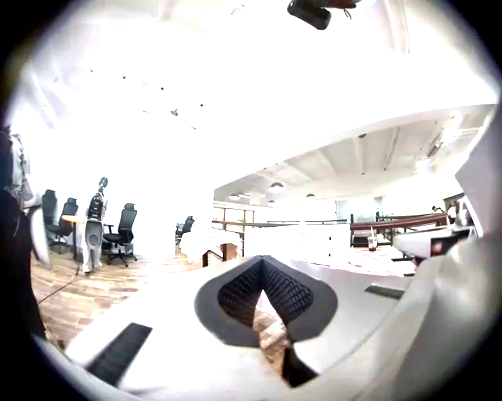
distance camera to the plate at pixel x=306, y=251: 80.0 cm
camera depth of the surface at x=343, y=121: 114.3 cm
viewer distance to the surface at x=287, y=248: 86.1 cm
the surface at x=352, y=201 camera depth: 396.9 cm
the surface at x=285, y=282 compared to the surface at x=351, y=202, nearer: The surface at x=285, y=282
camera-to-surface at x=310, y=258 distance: 69.4 cm
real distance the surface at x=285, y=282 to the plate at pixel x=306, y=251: 87.5 cm
